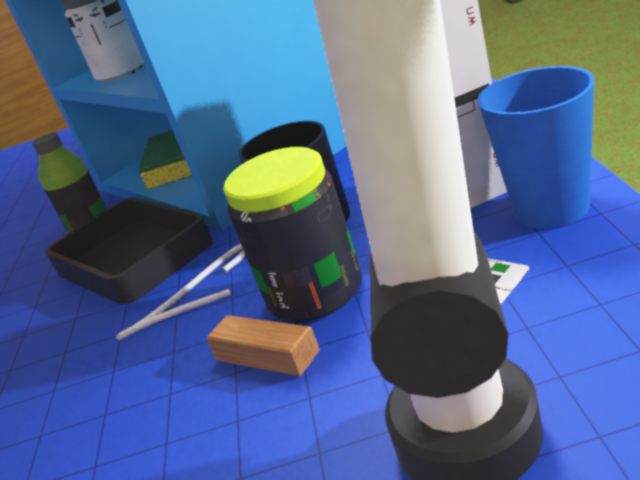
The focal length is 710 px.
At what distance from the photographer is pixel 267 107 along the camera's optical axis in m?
0.776

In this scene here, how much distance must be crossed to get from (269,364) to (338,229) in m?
0.118

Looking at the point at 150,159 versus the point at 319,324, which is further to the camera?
the point at 150,159

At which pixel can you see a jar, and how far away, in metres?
(293, 233), 0.535 metres

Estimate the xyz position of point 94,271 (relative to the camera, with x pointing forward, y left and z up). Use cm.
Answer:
(70.2, 22.3, -3.1)

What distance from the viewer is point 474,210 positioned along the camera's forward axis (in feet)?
2.148

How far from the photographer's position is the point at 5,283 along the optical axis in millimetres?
815

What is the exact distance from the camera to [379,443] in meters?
0.451

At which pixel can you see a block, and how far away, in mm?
(264,344), 530 mm

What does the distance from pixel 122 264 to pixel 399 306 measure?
0.492 m

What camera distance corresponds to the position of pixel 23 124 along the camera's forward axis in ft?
9.916

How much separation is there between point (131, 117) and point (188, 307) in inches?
16.60

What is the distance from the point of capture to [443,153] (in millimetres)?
315

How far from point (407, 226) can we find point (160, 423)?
0.293 metres

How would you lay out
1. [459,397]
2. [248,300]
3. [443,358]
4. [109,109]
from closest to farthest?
[443,358]
[459,397]
[248,300]
[109,109]

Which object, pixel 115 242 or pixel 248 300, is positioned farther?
pixel 115 242

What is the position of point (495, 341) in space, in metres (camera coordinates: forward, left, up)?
(0.346, -0.086, -0.049)

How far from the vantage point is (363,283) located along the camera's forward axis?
60.7cm

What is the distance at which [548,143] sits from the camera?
21.44 inches
